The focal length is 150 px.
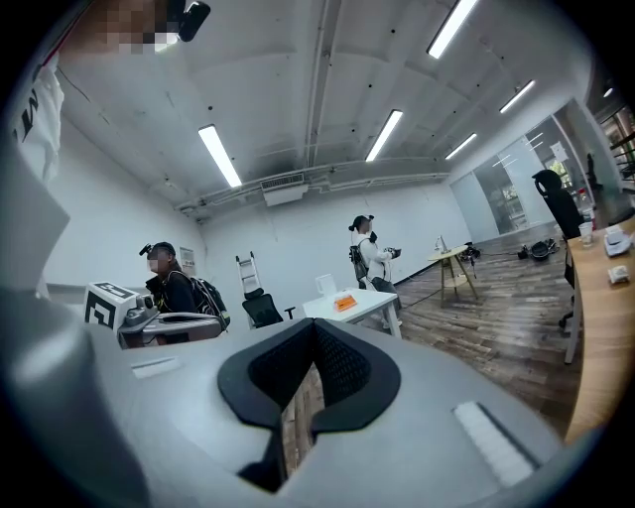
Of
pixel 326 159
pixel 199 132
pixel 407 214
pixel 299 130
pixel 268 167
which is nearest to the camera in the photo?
pixel 199 132

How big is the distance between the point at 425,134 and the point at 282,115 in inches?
145.38

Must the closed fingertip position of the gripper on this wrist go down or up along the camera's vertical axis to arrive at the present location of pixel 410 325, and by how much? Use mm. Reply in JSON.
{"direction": "down", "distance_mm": 869}

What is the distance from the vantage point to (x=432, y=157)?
10.032 feet

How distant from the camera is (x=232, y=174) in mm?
1832

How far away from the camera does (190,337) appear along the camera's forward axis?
12.6cm

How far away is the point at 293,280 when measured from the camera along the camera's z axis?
310.1cm

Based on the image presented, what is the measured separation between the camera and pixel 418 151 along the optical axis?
3561 millimetres

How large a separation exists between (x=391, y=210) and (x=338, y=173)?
5.472 feet

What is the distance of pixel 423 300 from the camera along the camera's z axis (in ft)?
6.662

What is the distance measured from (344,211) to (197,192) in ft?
10.372

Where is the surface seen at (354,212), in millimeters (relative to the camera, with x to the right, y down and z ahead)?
(878, -894, 3516)

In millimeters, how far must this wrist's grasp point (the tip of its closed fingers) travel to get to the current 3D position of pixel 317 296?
3148

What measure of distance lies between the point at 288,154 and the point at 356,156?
178.6cm

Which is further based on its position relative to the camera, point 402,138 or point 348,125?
point 402,138

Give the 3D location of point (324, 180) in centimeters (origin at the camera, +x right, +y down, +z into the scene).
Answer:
(13.9, -148.3, 302.0)

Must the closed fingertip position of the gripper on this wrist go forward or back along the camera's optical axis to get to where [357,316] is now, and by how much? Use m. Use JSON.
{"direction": "forward", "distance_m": 0.735}

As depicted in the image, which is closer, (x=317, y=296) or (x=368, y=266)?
(x=368, y=266)

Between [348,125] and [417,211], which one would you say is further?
[417,211]

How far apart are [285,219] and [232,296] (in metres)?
2.024

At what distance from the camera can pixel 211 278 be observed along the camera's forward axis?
9.323ft

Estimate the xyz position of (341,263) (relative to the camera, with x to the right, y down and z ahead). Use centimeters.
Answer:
(51.8, 30.4, 328.2)

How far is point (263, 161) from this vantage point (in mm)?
2494

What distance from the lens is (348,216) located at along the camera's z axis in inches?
137.02

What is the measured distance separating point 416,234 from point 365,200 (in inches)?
65.26

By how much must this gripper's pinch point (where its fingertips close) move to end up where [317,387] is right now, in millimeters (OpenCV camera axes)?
(-6, 1274, 1036)

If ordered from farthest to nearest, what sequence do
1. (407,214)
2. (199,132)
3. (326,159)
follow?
1. (407,214)
2. (326,159)
3. (199,132)
